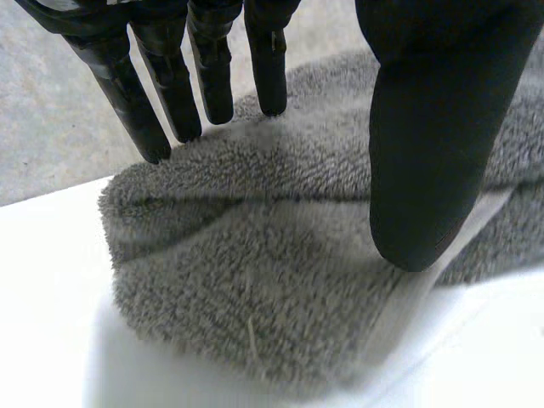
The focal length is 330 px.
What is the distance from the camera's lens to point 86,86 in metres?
0.499

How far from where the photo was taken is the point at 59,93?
0.484 meters

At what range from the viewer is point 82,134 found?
51.0 centimetres

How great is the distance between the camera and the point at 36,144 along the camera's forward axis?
48.1 centimetres

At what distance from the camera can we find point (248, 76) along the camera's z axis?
0.632 meters

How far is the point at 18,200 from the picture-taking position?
1.582 ft

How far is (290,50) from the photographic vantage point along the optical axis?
26.34 inches

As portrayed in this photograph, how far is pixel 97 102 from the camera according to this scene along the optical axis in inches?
20.12

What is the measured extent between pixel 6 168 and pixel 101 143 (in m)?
0.130

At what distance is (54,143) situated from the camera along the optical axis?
0.494 m

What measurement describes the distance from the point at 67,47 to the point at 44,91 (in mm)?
72

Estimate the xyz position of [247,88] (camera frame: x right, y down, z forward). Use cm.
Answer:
(-4.8, -22.5, 63.6)

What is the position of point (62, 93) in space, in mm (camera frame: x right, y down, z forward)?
(-309, -166, 485)

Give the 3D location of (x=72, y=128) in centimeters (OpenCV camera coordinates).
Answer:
(-30.3, -11.8, 50.1)

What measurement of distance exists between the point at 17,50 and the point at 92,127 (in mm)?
129
